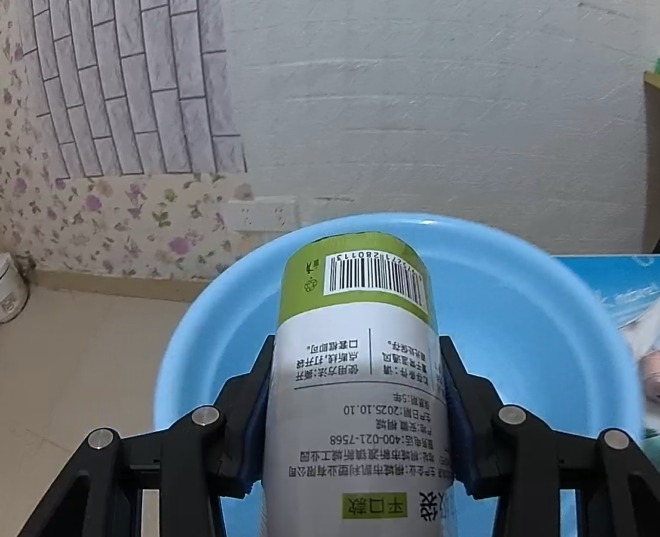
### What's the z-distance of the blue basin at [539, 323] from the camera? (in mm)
214

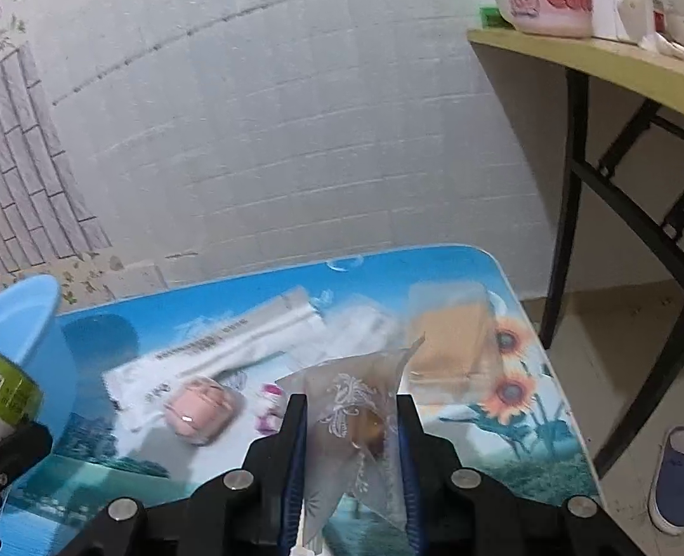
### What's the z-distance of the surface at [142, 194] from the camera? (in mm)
801

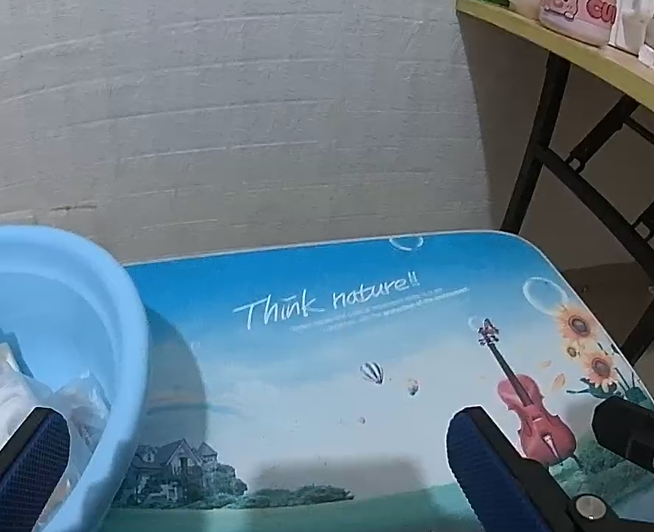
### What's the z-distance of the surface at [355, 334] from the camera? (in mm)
328

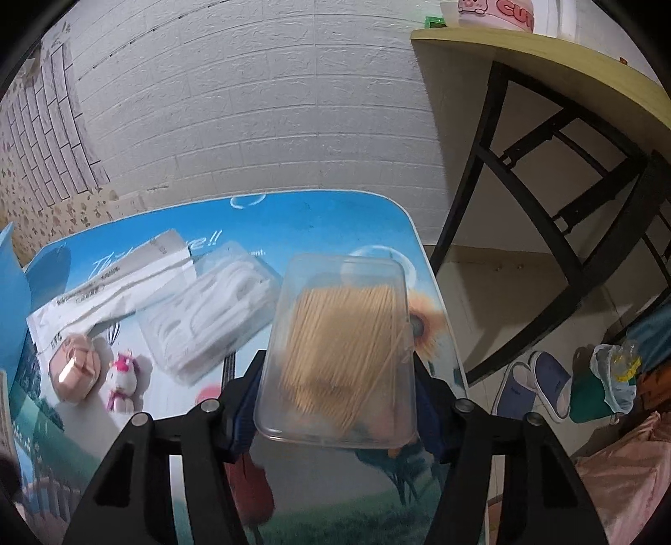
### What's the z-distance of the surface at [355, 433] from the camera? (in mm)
88

